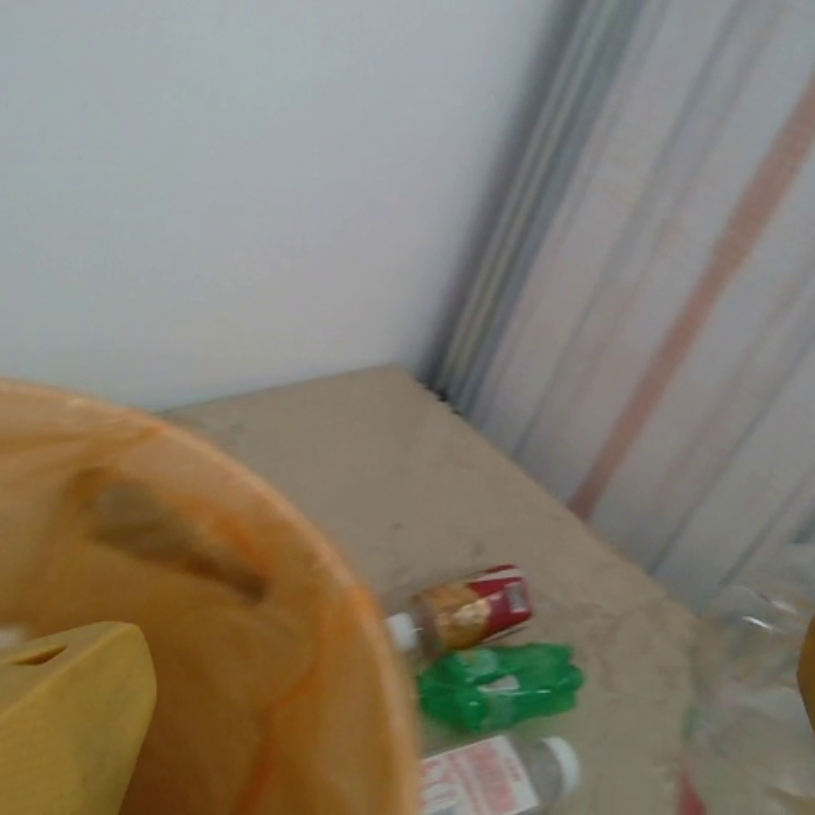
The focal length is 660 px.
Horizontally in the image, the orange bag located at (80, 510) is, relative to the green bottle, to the left.
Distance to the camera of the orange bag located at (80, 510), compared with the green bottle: closer.
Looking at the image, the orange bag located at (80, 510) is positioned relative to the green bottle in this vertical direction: up.
